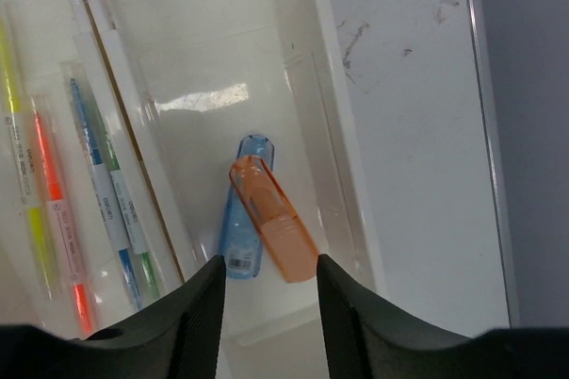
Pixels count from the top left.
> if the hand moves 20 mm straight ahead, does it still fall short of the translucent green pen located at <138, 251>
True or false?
True.
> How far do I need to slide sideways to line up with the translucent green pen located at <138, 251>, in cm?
Left: 7.6 cm.
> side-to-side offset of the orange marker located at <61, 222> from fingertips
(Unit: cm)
Left: 11.6 cm.
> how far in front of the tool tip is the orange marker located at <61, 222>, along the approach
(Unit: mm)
Around 42 mm.
